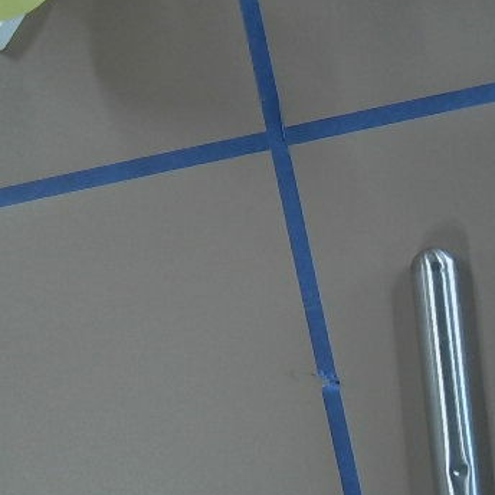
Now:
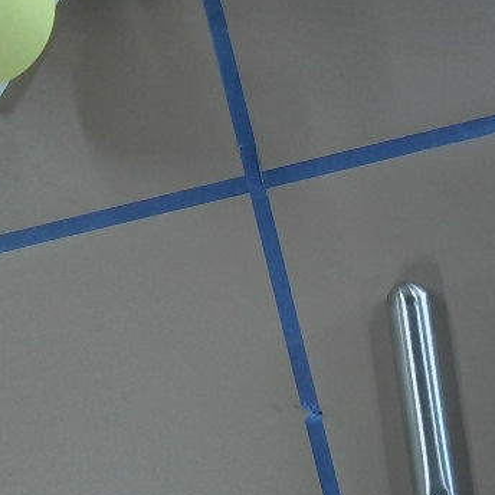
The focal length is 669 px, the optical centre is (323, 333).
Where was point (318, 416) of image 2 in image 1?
[336, 386]
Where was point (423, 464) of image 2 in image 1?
[444, 437]
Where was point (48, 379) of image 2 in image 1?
[55, 339]
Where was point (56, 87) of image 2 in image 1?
[70, 31]
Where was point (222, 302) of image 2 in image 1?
[239, 264]
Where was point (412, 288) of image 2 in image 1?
[438, 254]
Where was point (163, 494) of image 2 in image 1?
[172, 462]
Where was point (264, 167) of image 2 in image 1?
[286, 123]
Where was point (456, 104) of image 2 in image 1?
[490, 62]
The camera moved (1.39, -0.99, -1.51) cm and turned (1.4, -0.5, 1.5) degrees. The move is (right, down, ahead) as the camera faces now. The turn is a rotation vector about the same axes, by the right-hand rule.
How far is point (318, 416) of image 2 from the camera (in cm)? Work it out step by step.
Same point in image 1: (336, 386)
Lens distortion: small
Corrected for the turn = (336, 386) rotated by (-1.4, 0.5, -1.5) degrees = (343, 402)
Parallax in x = 343 - 318 = 25 px
Pixels from centre = 343 - 323 = 20 px
Depth = (focal length · move right - pixels from centre · move ahead) / parallax = (669 · 1.39 - 20 · (-1.51)) / 25 = (929.91 - (-30.2)) / 25 = 960.11 / 25 = 38.4 cm
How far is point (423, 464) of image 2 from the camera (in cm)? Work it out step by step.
Same point in image 1: (444, 437)
Lens distortion: small
Corrected for the turn = (444, 437) rotated by (-1.4, 0.5, -1.5) degrees = (453, 451)
Parallax in x = 453 - 423 = 30 px
Pixels from centre = 453 - 323 = 130 px
Depth = (focal length · move right - pixels from centre · move ahead) / parallax = (669 · 1.39 - 130 · (-1.51)) / 30 = (929.91 - (-196.3)) / 30 = 1126.21 / 30 = 37.5 cm
